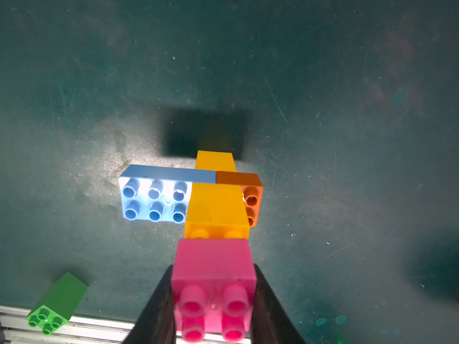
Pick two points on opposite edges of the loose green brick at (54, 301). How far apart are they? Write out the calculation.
Actual span ≈ 3.9 cm
Opposite edges: (44, 294), (72, 315)
Apparent span = √((72 - 44)² + (315 - 294)²) = 35 px
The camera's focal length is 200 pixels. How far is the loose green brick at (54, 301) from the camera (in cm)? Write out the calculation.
Distance from the camera = focal length · actual span / apparent span = 200 · 3.9 / 35 = 22.3 cm
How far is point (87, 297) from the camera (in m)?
0.257
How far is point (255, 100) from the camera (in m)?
0.168
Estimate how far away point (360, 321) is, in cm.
27.9
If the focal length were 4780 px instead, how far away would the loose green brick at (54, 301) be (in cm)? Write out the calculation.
Distance from the camera = focal length · actual span / apparent span = 4780 · 3.9 / 35 = 532.6 cm
